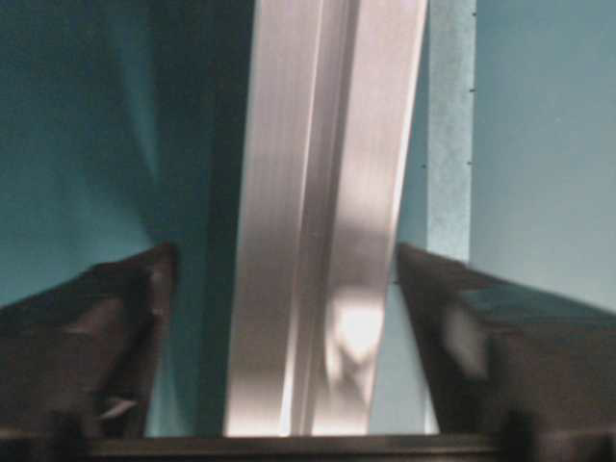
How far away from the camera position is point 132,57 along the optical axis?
0.553 feet

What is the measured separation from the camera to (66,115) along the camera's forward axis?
0.565 ft

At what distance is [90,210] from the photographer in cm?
17.8

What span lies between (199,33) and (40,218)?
7.1 cm

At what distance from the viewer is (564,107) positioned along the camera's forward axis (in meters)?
0.17

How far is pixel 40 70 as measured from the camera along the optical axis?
0.557 feet

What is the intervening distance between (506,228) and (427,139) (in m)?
0.04

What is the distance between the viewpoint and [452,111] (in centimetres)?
17.2

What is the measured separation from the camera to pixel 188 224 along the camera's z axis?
17.8 cm

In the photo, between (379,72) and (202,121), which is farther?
(202,121)

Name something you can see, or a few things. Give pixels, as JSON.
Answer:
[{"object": "rail", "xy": [322, 212]}]

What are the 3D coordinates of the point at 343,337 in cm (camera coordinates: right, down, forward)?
(1.0, 2.3, 13.0)

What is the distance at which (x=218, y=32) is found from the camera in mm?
166

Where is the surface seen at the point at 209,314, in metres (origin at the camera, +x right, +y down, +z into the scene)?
(-0.026, 0.026, 0.184)

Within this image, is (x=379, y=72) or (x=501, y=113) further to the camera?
(x=501, y=113)

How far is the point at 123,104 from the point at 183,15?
0.03 m
